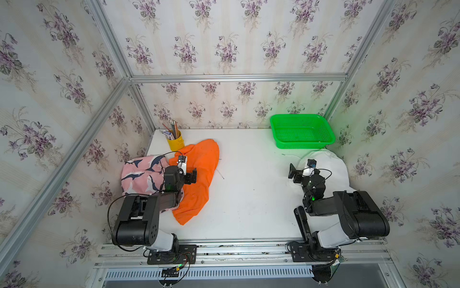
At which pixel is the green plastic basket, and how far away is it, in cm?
(290, 131), 122.7 cm
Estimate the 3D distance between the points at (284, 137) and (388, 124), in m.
0.533
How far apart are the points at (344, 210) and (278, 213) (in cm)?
42.1
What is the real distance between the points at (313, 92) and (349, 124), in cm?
27.4
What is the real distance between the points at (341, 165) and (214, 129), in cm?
83.8
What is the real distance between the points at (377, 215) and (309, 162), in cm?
34.4
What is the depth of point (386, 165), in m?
0.775
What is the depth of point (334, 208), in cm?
56.5
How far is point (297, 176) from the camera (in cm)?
83.0
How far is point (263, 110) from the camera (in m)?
1.177
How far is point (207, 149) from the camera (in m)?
1.047
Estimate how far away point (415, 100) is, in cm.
65.6
